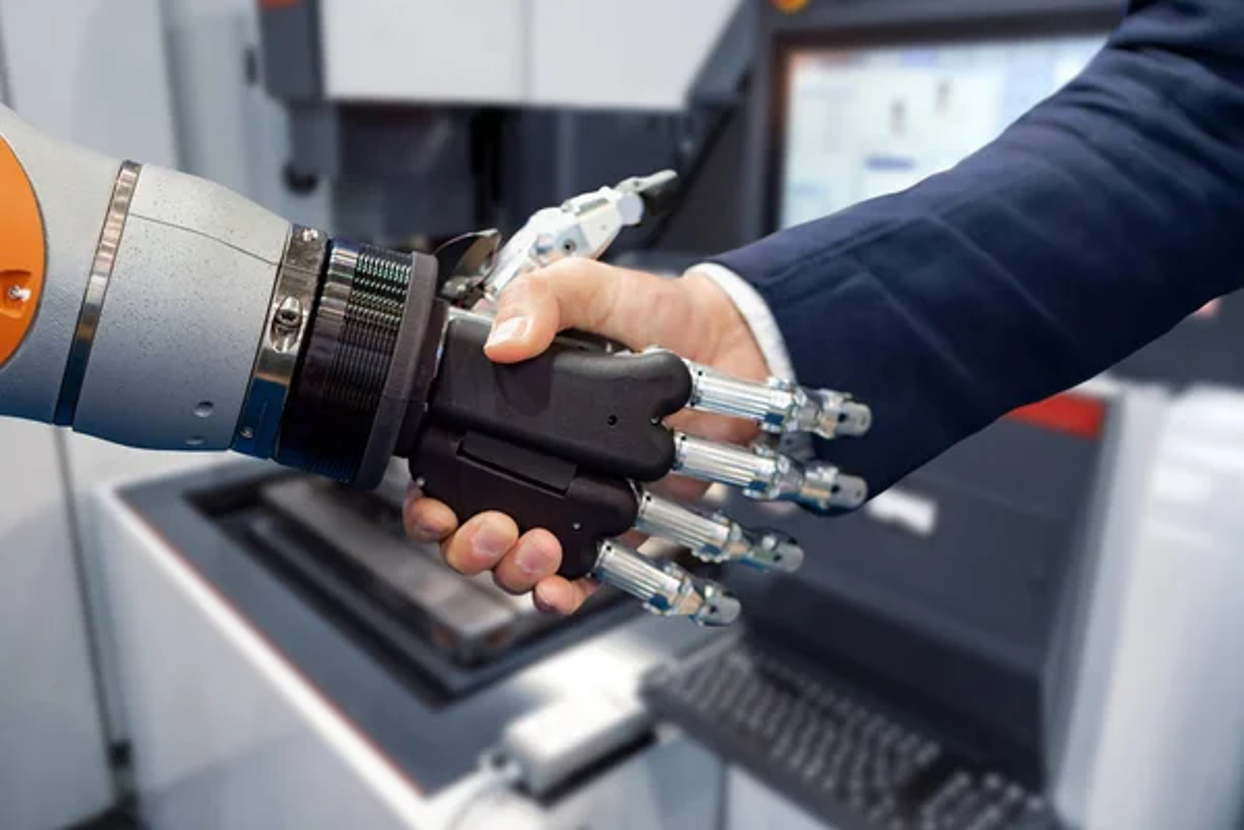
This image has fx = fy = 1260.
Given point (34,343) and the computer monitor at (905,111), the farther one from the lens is the computer monitor at (905,111).
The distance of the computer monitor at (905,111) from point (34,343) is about 33.5 inches.
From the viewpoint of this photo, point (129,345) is 23.2 inches away.
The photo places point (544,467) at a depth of 25.7 inches.
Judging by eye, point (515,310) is 25.5 inches from the camera.
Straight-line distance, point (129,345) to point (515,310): 7.4 inches.
